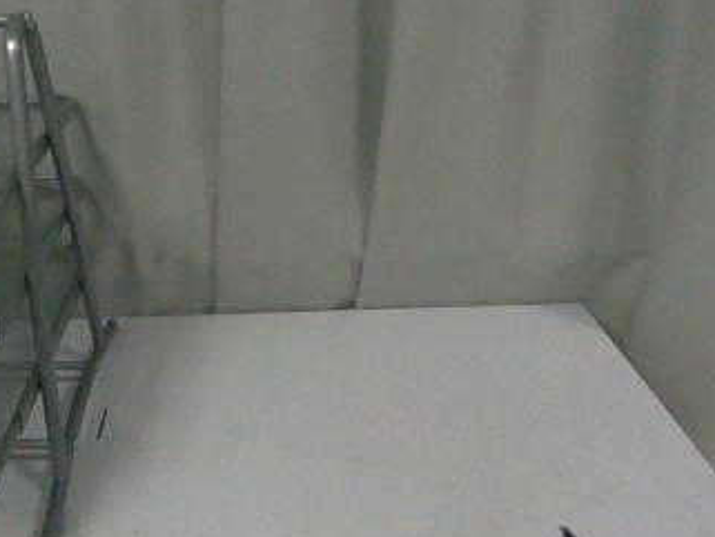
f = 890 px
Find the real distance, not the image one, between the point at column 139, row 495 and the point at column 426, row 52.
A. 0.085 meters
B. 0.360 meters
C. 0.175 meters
B
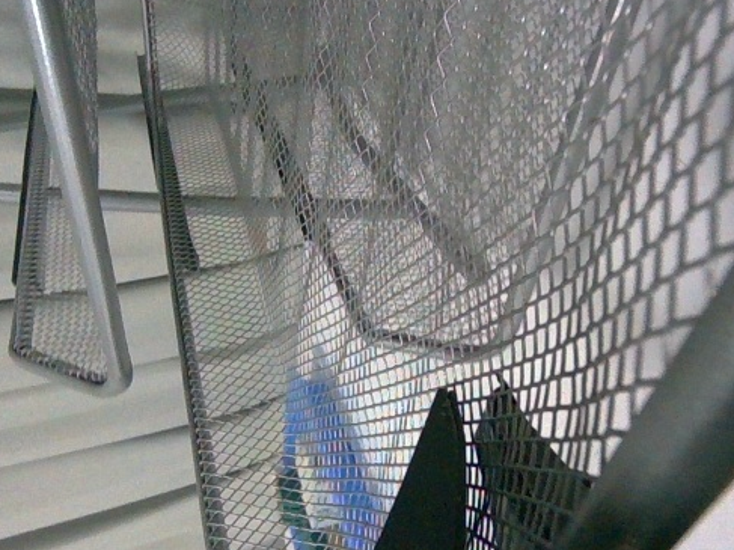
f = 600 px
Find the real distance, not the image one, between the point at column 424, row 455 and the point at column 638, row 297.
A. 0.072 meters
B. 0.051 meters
B
